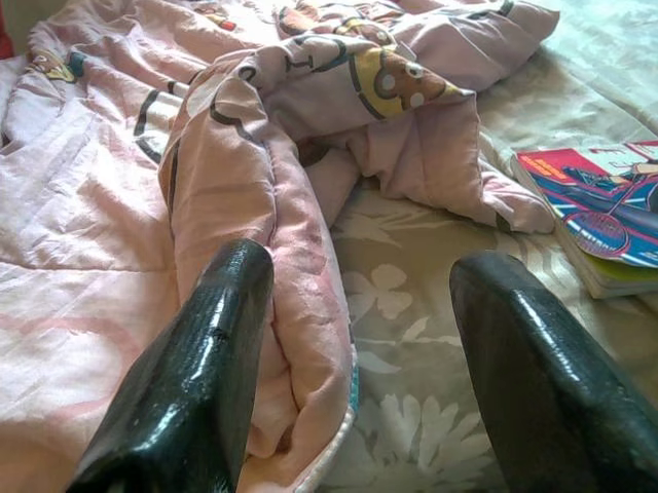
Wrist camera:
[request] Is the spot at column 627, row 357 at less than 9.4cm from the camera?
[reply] No
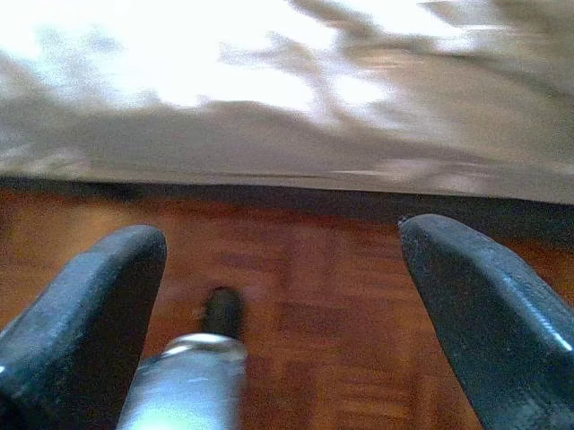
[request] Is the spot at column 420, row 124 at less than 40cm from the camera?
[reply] Yes
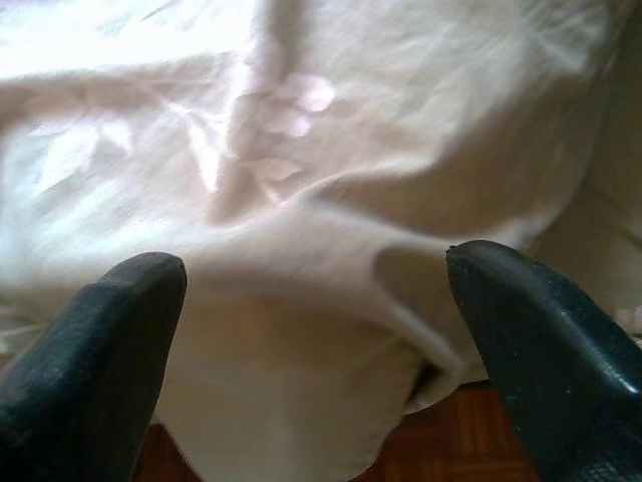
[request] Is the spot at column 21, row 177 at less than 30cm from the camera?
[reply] Yes
